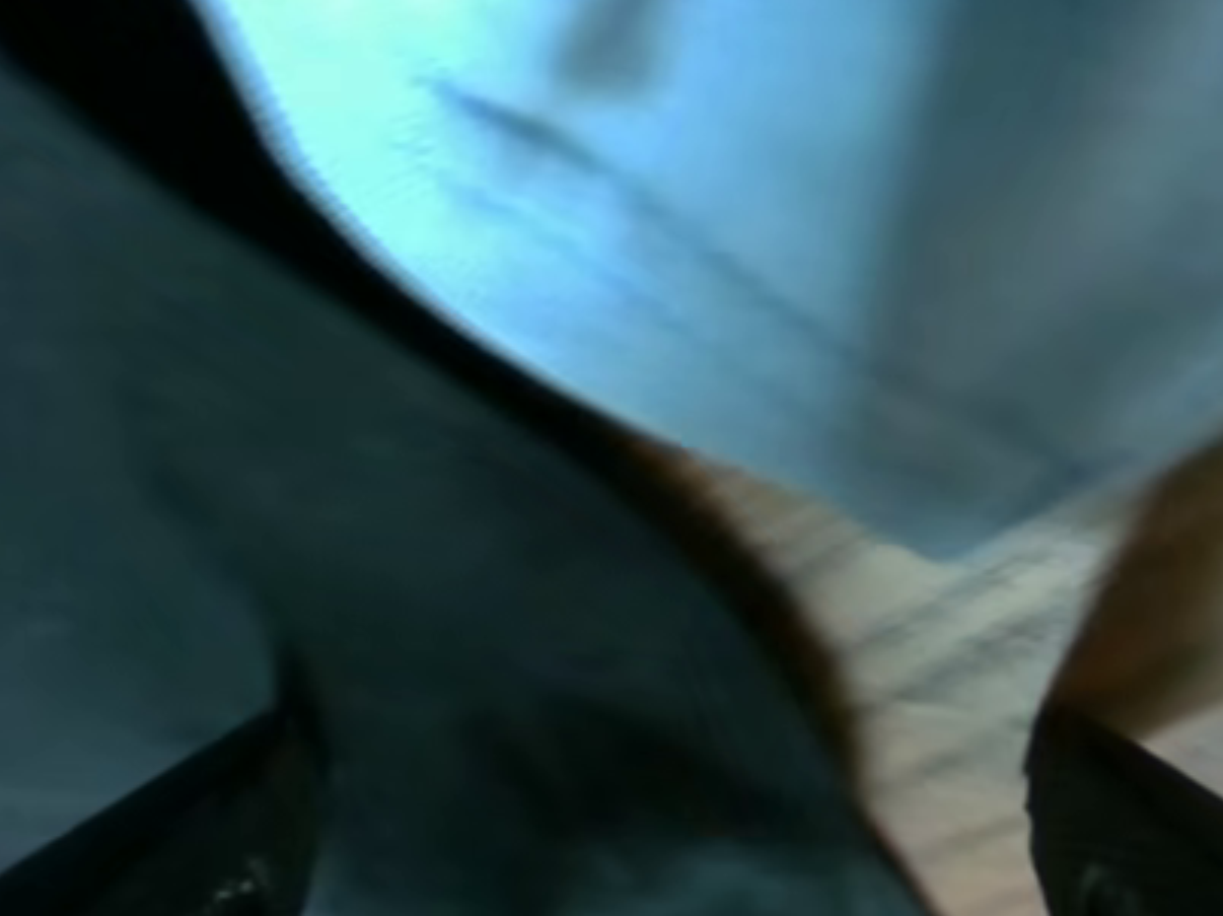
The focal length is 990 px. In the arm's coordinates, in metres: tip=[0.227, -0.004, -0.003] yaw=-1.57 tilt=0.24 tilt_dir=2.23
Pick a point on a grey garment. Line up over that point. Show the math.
Grey garment: at (929, 165)
Where the gripper would land: (687, 697)
Offset right in the image ≈ 0.016 m
Offset up in the image ≈ 0.060 m
Image right, in the arm's axes = (cos(yaw), sin(yaw)) = (cos(-1.57), sin(-1.57)) = (0.001, -1.000)
Image up, in the arm's axes = (-sin(yaw), cos(yaw)) = (1.000, 0.001)
Move = offset right × image right + offset up × image up = 0.016 × (0.001, -1.000) + 0.060 × (1.000, 0.001) = (0.060, -0.016) m
Goal = tip + move = (0.227, -0.004) + (0.060, -0.016) = (0.287, -0.020) m
Length of the move = √(0.060² + (-0.016)²) = 0.062 m
Lined up already (within 0.02 m)? 0.062 ≥ 0.02, so no
